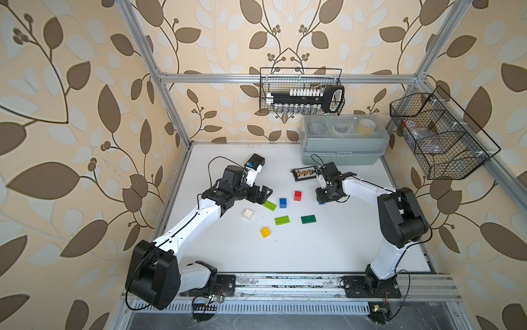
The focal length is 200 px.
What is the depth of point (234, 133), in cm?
121.3
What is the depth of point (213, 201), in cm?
57.1
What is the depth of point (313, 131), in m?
0.985
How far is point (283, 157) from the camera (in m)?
1.155
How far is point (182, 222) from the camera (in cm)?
49.6
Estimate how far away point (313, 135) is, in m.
0.971
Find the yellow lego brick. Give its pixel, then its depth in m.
(265, 230), 0.869 m
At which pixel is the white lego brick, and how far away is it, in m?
(248, 214), 0.904 m
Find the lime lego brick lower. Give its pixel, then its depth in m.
(282, 220), 0.916 m
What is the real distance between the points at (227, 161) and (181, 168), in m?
0.607
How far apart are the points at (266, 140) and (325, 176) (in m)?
0.541
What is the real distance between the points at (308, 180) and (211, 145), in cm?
62.7
